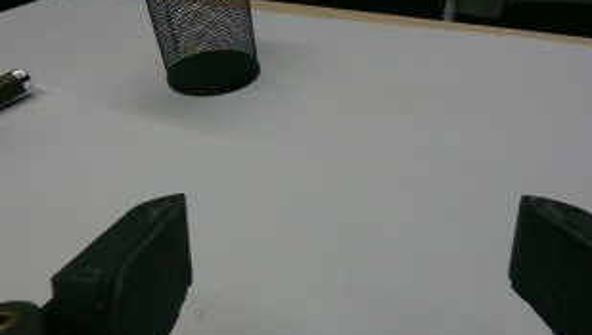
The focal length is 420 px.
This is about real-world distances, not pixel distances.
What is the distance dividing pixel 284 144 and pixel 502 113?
16.4 centimetres

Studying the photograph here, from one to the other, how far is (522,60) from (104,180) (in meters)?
0.36

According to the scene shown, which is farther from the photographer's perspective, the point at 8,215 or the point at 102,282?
the point at 8,215

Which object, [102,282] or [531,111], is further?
[531,111]

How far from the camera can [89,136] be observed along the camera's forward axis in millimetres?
315

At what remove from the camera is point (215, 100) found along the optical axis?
0.35 meters

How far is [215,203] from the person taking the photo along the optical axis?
0.813 feet

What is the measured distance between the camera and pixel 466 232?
21.7cm

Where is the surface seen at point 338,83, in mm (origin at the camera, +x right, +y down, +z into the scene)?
(37, -72, 360)

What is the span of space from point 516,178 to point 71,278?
0.819ft

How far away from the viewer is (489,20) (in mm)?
1621

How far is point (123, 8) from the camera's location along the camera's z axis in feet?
1.83

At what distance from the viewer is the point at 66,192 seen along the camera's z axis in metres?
0.27

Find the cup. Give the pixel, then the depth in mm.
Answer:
(200, 27), 322 mm

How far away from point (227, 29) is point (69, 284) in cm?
29.7

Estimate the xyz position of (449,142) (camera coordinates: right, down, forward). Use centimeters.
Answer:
(10.5, -1.7, 28.1)

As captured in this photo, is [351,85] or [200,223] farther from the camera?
[351,85]

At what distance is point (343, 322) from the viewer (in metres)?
0.18
